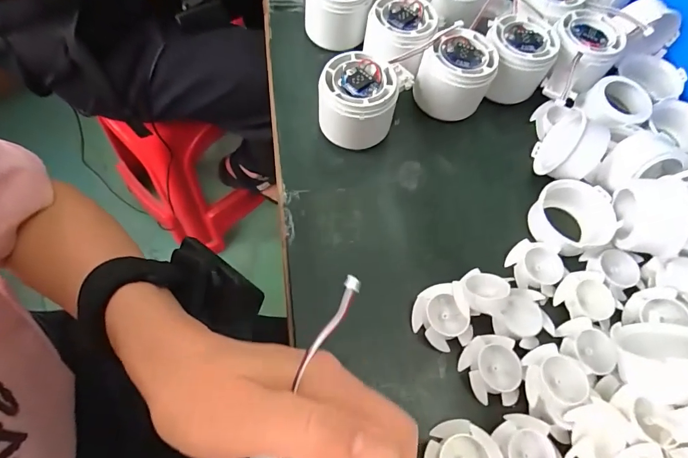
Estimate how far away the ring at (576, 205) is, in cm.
29.9
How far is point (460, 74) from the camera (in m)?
0.309
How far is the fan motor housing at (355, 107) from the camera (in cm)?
31.1
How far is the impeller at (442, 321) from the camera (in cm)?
26.0
